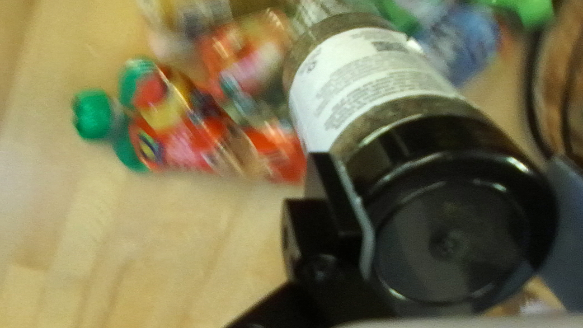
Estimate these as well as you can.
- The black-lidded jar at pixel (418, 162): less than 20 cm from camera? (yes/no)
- Yes
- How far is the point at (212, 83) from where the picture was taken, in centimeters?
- 32.6 cm
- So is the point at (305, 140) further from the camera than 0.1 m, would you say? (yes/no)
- Yes
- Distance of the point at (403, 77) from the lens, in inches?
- 7.1 in
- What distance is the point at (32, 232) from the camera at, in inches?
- 15.2 in
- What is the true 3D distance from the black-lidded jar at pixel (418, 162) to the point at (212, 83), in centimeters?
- 20.2 cm
